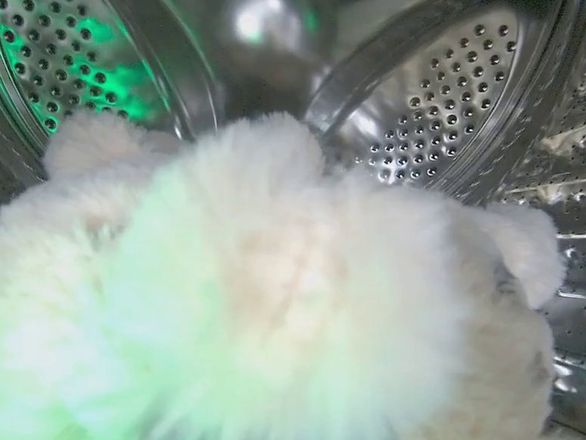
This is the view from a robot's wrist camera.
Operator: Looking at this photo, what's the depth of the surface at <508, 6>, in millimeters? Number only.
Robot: 323
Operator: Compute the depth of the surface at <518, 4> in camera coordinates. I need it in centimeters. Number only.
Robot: 31.9
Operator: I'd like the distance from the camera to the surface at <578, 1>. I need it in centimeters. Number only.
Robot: 29.1
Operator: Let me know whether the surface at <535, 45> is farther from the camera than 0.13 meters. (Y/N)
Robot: Y
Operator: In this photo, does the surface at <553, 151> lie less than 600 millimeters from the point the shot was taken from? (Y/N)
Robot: Y
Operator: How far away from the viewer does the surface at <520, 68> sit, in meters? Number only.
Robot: 0.342
